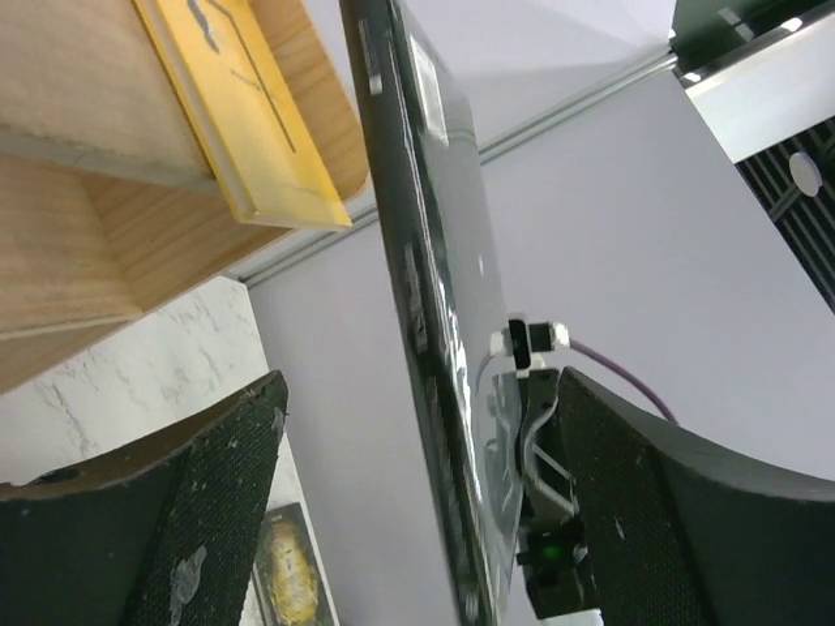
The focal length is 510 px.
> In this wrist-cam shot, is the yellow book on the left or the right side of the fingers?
left
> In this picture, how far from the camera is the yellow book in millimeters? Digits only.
311
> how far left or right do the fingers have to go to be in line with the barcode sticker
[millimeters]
5 to the right
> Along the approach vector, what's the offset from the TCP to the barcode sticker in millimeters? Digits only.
95
